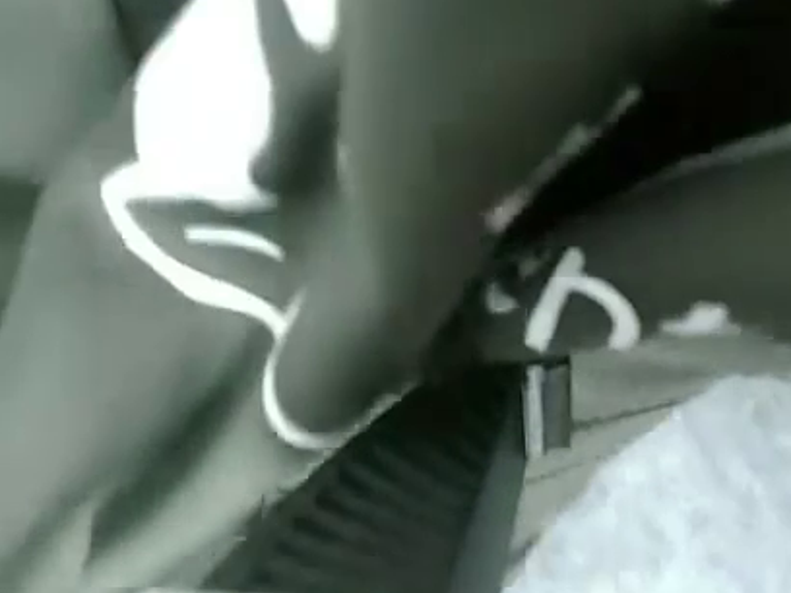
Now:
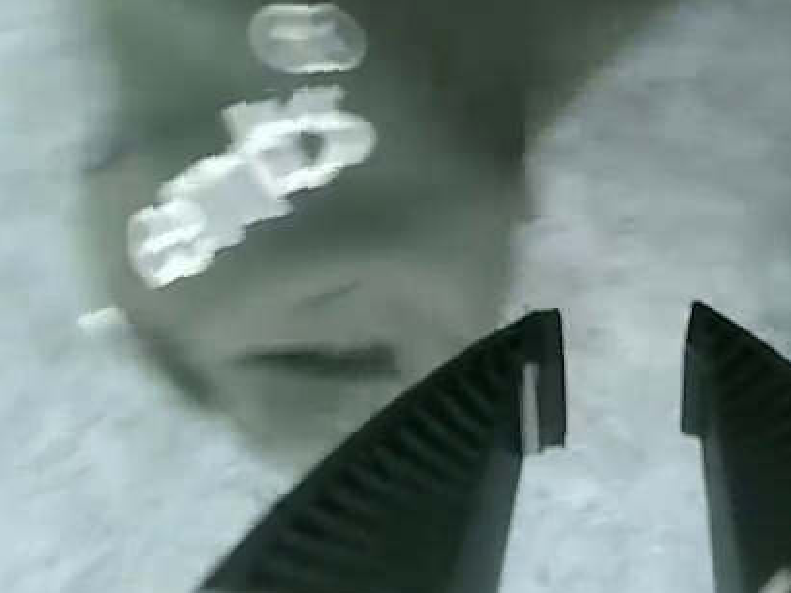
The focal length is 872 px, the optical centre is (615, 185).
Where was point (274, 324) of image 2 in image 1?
hidden
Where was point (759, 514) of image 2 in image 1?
on the gripper
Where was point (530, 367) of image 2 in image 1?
on the gripper
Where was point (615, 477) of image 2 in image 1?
out of view
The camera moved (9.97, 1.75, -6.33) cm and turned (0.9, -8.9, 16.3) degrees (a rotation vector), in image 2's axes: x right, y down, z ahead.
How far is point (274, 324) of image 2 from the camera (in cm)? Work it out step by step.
Same point in image 1: hidden, so can't triangulate
Depth by eye: about 21.5 cm
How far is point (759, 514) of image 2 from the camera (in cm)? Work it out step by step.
Same point in image 1: it moves with the camera, so can't triangulate
Depth by eye: about 8.9 cm
